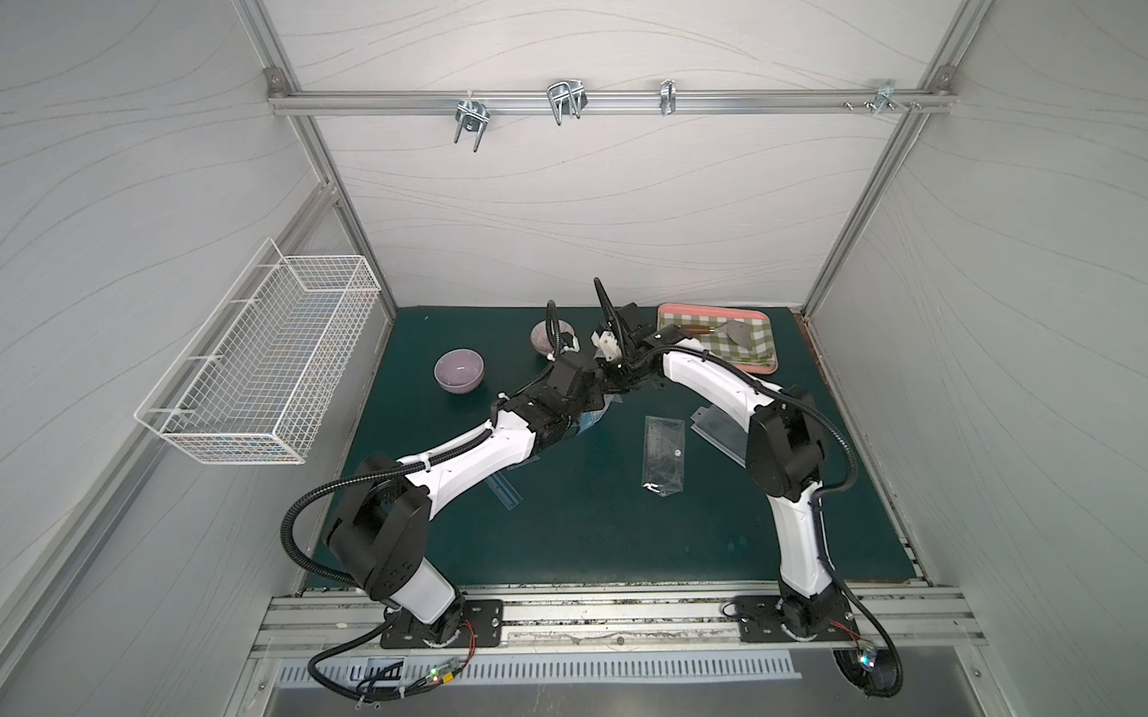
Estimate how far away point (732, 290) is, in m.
1.224
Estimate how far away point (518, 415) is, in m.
0.607
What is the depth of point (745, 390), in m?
0.588
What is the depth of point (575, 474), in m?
0.926
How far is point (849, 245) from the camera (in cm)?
107.7
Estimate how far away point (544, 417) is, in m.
0.624
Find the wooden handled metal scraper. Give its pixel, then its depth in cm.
(739, 332), 117.5 cm
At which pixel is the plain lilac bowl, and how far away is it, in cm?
(460, 370), 107.5 cm
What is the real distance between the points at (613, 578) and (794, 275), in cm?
89.7
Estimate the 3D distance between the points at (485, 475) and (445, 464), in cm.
8.0
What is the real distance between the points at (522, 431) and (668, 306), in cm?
76.0
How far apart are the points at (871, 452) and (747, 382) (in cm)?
64.9
